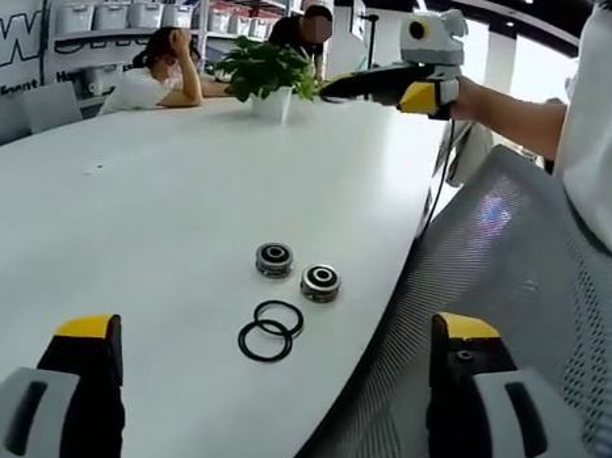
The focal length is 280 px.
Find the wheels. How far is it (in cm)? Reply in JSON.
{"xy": [275, 259], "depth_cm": 29.4}
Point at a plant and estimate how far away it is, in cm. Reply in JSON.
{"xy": [267, 72], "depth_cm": 88.4}
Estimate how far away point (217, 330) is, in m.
0.222
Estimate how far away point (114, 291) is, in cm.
23.6
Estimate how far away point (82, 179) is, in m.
0.445
